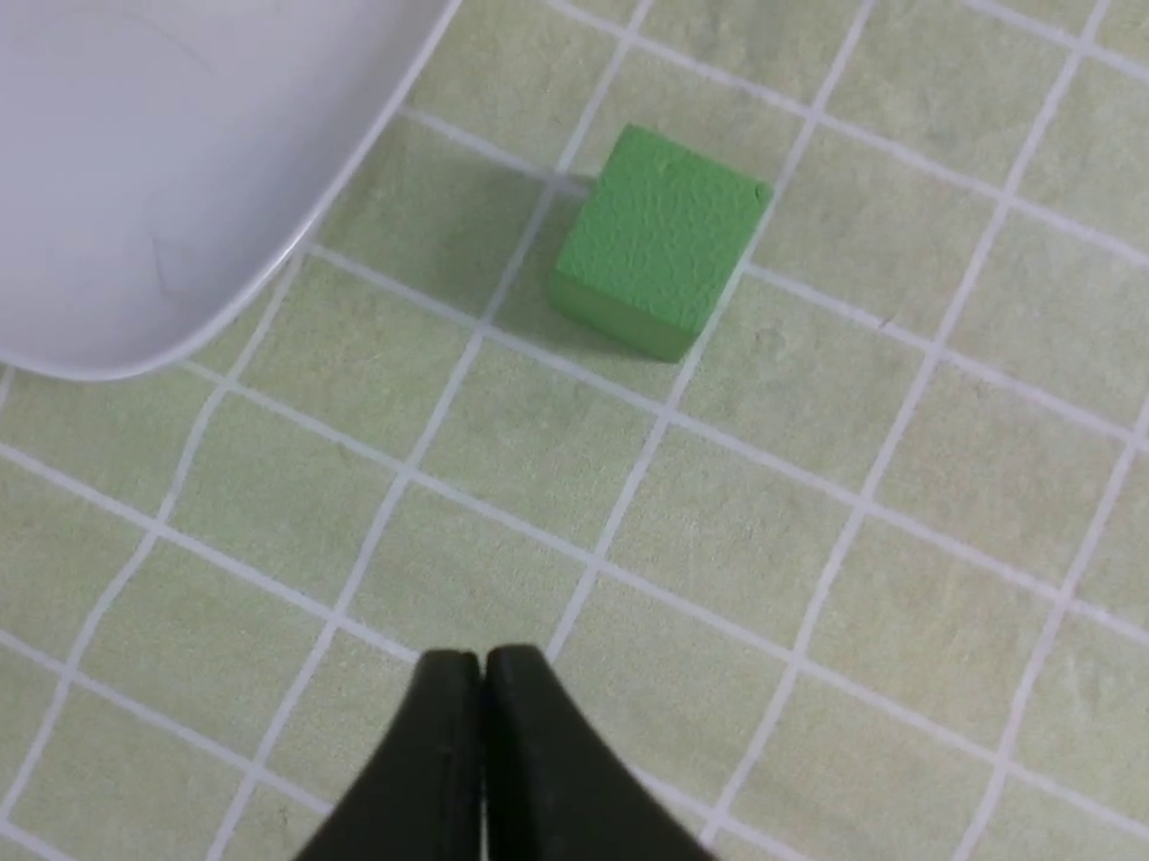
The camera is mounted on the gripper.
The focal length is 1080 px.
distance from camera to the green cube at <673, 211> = 9 in.
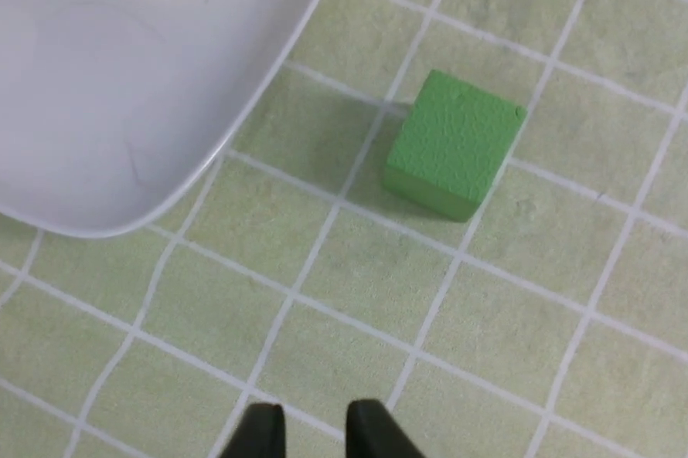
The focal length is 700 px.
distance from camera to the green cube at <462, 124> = 9 in.
